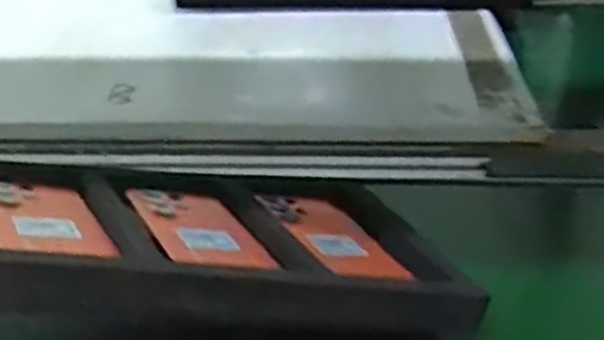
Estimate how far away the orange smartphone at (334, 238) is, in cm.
65.4
